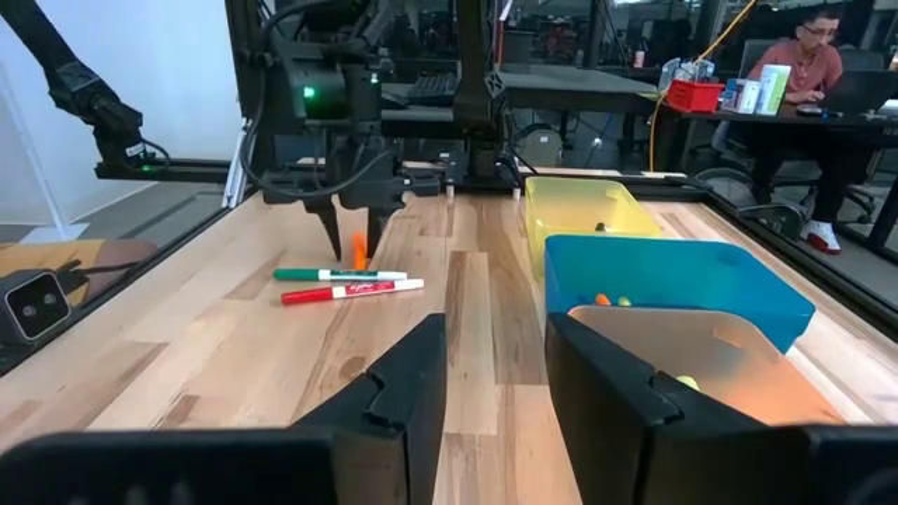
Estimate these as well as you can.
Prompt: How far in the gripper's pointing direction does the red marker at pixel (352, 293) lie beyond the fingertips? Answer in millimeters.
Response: 307 mm

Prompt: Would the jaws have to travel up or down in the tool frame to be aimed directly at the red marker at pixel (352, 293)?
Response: down

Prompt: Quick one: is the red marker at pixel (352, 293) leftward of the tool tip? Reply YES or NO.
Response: YES

